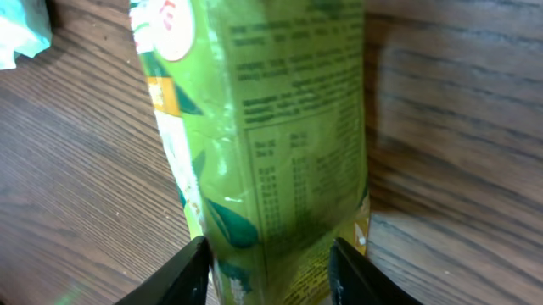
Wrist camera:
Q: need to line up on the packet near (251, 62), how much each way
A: left by 0.004 metres / up by 0.064 metres
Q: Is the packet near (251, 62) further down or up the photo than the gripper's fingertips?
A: up
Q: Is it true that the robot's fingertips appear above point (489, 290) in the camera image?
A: yes
